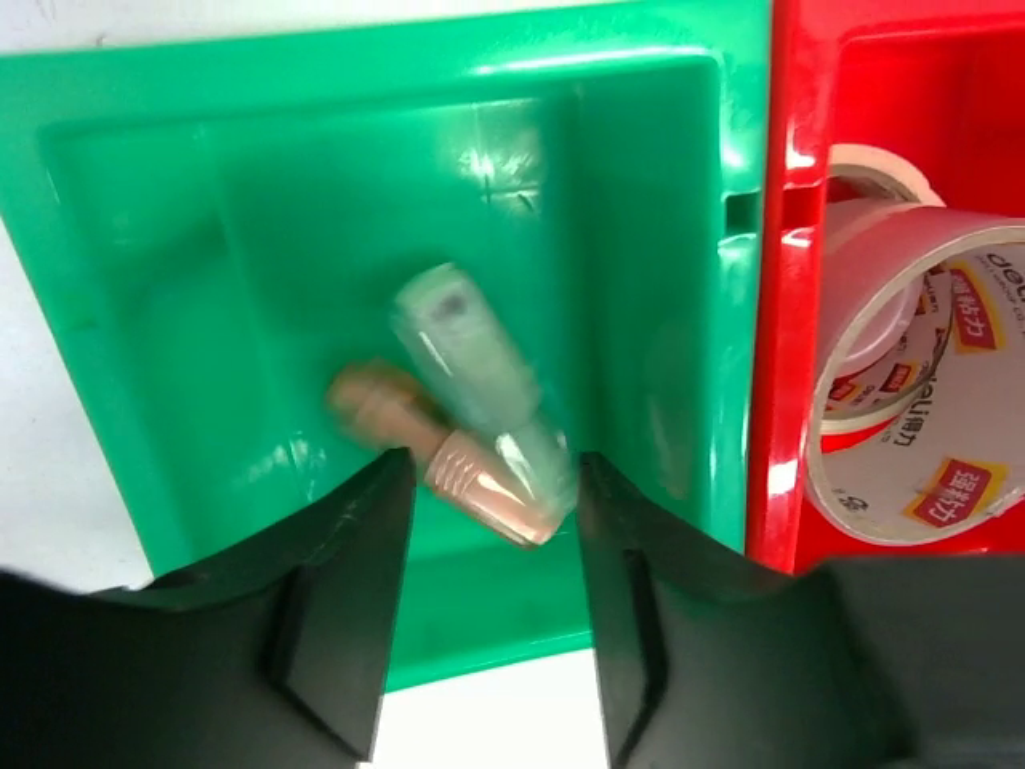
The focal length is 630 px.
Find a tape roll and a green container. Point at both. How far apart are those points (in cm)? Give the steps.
Tape roll: at (891, 489), depth ≈ 17.7 cm
Green container: at (221, 207), depth ≈ 16.0 cm
Difference across the image ≈ 19.8 cm
Depth difference = 17.7 − 16.0 = 1.7 cm
Total distance = √(difference across the image² + depth difference²) = √(19.8² + 1.7²) = 19.9 cm
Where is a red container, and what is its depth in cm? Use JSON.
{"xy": [916, 79], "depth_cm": 17.6}
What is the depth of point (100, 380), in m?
0.10
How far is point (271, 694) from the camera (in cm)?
6.6
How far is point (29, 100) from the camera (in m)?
0.09
